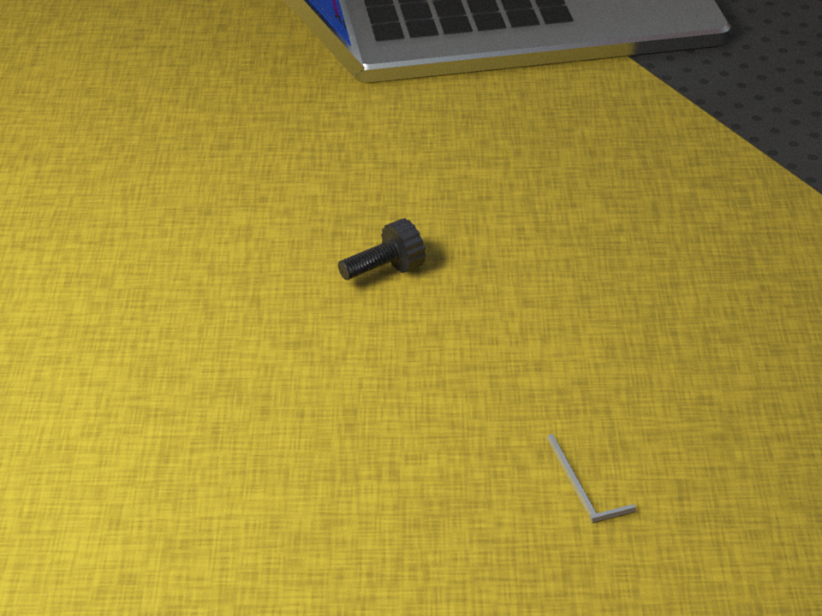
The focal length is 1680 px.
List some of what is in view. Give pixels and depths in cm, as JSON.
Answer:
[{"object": "bolt", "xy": [391, 250], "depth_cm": 77.8}]

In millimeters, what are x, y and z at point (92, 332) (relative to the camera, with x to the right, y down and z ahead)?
(-144, 11, 759)

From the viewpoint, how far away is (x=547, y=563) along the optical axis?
0.652 metres

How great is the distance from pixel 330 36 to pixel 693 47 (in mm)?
203

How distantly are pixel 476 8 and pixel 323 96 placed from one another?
10.8cm

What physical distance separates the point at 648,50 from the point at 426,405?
0.993 feet

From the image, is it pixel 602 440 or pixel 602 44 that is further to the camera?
pixel 602 44

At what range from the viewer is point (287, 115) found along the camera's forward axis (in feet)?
2.924

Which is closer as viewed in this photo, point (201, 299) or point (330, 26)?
point (201, 299)

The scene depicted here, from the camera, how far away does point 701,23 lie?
931mm

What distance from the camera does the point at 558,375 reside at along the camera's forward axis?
73.3 centimetres

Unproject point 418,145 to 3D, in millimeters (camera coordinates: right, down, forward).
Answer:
(4, -84, 868)

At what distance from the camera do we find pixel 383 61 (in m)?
0.906

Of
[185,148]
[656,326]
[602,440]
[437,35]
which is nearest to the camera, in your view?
[602,440]

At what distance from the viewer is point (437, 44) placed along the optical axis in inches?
36.14

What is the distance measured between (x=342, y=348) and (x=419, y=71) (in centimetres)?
22.0

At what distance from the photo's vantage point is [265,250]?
2.635ft

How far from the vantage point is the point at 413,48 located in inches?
36.05
